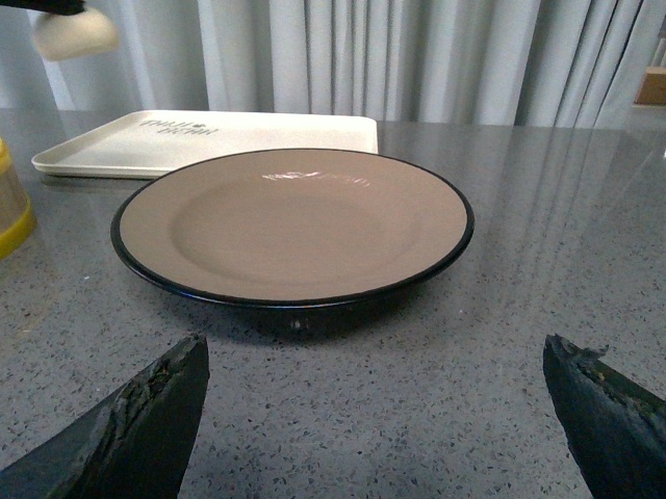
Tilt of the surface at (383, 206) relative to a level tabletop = 34°
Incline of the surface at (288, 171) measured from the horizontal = 46°
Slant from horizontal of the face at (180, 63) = 89°
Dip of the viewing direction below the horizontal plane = 30°
